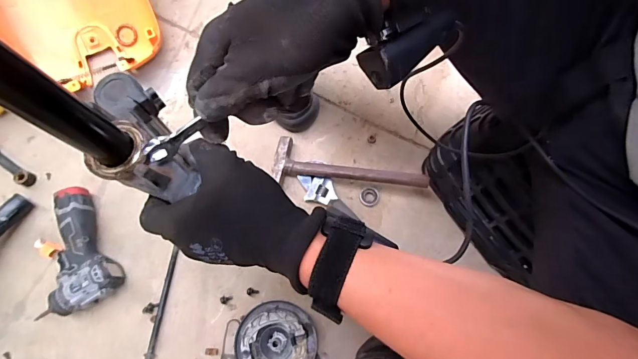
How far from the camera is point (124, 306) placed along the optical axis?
1.992 feet

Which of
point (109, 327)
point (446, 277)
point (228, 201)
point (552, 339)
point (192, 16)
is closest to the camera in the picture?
point (552, 339)

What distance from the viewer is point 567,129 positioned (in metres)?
0.327

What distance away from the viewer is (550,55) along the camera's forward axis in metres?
0.333

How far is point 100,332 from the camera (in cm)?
59.6

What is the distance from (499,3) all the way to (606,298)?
0.890 feet

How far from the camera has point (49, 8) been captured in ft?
2.430

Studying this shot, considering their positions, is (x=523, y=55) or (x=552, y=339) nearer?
(x=552, y=339)

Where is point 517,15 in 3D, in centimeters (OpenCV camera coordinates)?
(18.8, -15.6, 34.0)

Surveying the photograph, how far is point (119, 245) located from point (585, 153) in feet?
2.290

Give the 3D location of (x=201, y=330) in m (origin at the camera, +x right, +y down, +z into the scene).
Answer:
(-0.197, 0.253, 0.599)

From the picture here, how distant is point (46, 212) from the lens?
26.17 inches

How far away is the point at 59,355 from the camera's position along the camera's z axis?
0.592 meters

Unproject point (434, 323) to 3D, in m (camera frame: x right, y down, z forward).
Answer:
(0.065, 0.080, 0.200)

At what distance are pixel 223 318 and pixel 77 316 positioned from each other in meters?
0.244

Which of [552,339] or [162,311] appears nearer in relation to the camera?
[552,339]

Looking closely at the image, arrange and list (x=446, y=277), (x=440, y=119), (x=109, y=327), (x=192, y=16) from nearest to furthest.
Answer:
(x=446, y=277), (x=109, y=327), (x=440, y=119), (x=192, y=16)

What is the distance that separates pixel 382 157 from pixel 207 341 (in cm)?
45.0

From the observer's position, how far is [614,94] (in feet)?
0.910

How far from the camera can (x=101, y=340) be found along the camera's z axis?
593 millimetres

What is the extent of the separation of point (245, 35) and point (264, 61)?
18 mm

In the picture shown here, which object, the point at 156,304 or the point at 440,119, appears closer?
the point at 156,304

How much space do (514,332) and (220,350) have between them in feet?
1.713
